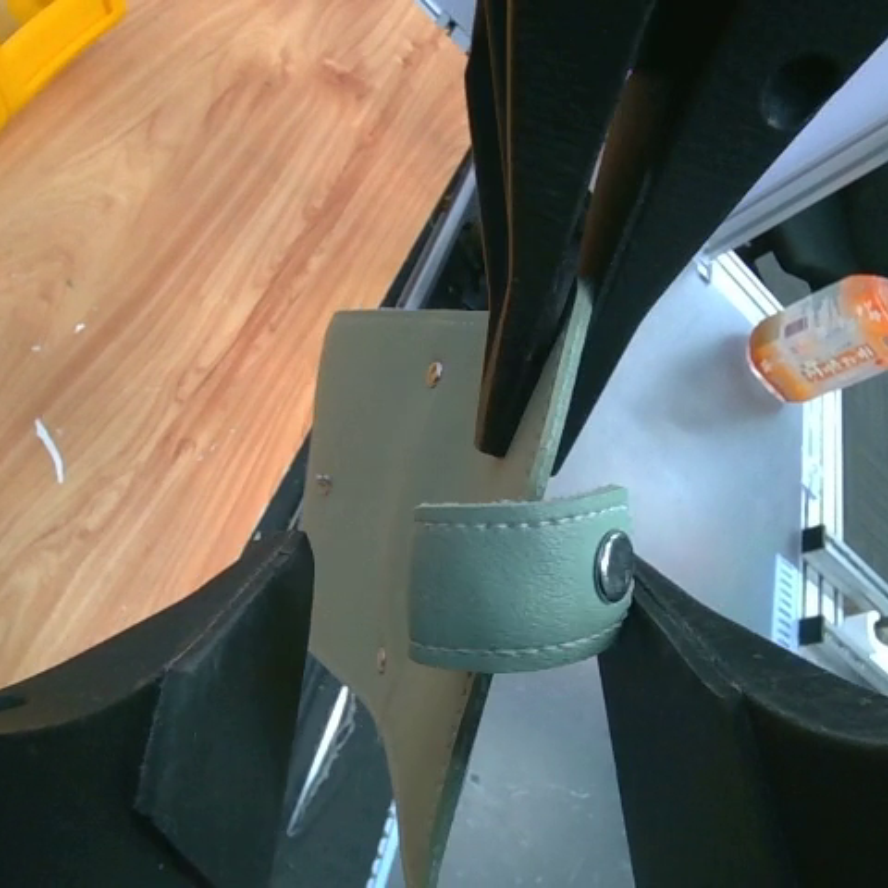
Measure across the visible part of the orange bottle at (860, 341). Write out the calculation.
Real size ≈ 10.4 cm
Edge pixels: (836, 284), (874, 374)
Size in the image = √((874 − 836)² + (374 − 284)²) = 98 px
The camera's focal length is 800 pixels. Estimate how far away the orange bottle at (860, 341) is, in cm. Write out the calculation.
Distance = focal length × real size ÷ size in the image = 800 × 10.4 ÷ 98 = 84.9 cm
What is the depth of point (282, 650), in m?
0.131
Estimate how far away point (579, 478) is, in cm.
64.5
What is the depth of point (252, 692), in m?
0.113
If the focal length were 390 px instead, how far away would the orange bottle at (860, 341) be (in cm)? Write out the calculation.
Distance = focal length × real size ÷ size in the image = 390 × 10.4 ÷ 98 = 41.4 cm
